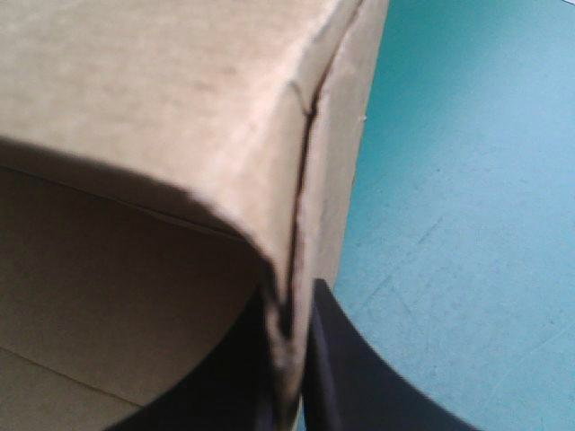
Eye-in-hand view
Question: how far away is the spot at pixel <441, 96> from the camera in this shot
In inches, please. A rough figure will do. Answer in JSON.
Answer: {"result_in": 13}

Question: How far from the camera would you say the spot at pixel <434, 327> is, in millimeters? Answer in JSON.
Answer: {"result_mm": 240}

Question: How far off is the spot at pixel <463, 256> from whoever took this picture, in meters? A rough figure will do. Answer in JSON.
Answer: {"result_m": 0.26}

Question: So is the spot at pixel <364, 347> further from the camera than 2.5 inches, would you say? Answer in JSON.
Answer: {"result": true}

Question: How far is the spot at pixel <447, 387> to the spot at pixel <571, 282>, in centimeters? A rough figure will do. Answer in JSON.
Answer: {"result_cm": 10}

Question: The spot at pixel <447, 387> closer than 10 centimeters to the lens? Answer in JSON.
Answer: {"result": false}

